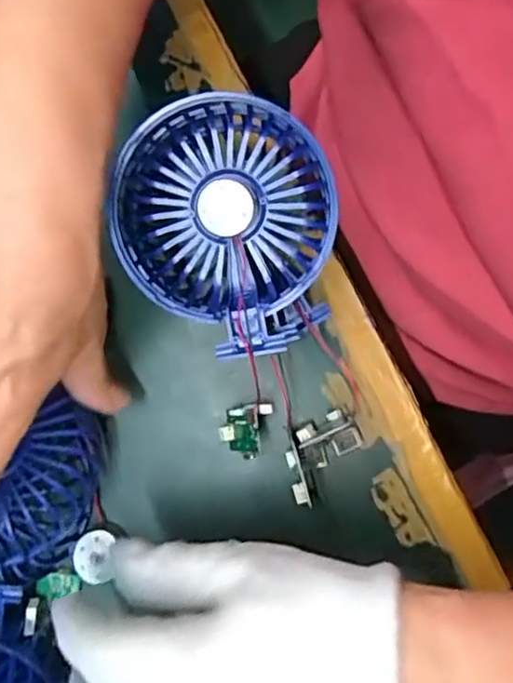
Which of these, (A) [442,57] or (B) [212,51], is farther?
(B) [212,51]

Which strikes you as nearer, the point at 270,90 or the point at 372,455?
the point at 372,455

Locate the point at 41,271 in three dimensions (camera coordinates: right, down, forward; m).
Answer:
(-0.074, -0.025, 0.211)

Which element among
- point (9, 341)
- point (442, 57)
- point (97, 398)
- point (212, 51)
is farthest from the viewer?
point (212, 51)

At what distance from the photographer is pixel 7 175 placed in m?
0.204

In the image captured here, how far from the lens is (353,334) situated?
0.310 meters

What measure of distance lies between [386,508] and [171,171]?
18.3 cm

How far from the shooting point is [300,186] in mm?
259

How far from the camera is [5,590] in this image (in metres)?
0.287

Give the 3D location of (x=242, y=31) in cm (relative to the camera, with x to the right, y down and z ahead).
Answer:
(-1.2, -26.6, 50.0)

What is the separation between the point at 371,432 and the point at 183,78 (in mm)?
202

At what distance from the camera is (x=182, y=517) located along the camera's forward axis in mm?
315

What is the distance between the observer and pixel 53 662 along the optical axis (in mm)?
302

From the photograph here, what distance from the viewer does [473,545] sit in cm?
29.3

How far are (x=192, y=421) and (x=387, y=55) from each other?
20.1 centimetres

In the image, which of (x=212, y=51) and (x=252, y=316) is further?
(x=212, y=51)

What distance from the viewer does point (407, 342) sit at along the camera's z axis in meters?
0.409

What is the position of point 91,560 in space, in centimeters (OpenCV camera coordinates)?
(-7.6, 9.7, 30.5)

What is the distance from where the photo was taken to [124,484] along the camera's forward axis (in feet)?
1.063

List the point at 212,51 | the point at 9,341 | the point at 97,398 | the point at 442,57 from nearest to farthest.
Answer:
the point at 9,341 → the point at 442,57 → the point at 97,398 → the point at 212,51

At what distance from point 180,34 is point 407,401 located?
0.729 feet

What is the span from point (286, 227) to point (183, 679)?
6.44 inches

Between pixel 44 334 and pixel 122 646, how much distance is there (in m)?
0.105
